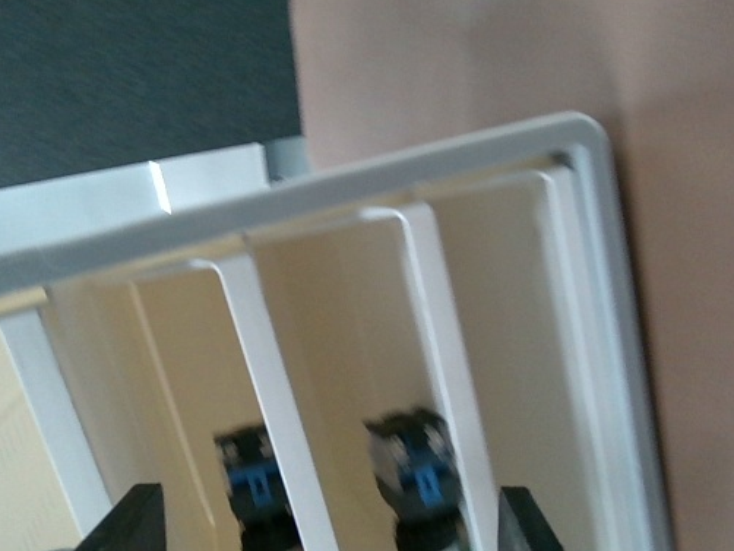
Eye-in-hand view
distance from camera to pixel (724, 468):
21.9 cm.
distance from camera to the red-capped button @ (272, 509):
24.0 cm.
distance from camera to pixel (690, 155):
20.5 cm.
